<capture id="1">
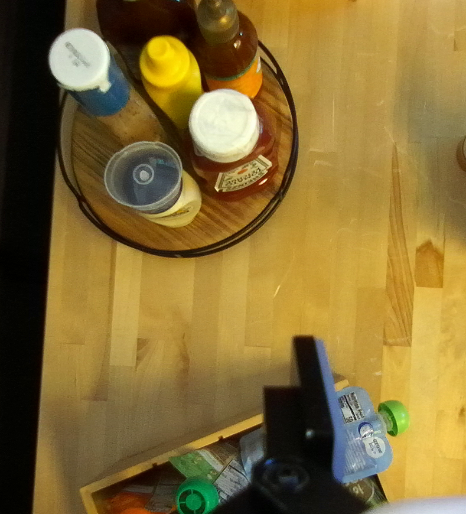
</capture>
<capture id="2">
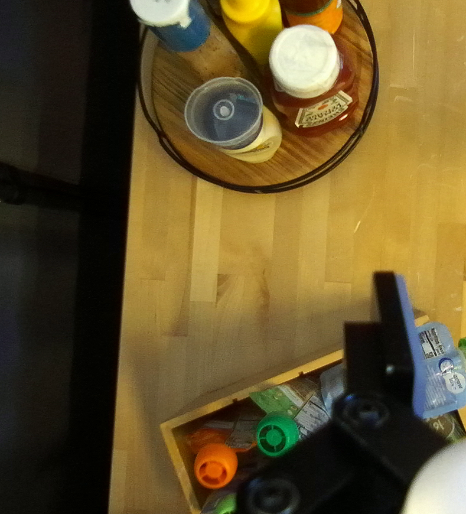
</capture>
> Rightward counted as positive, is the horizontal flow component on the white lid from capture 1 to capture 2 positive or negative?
positive
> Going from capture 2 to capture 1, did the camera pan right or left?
right
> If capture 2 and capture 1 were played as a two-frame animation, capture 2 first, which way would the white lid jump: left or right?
left
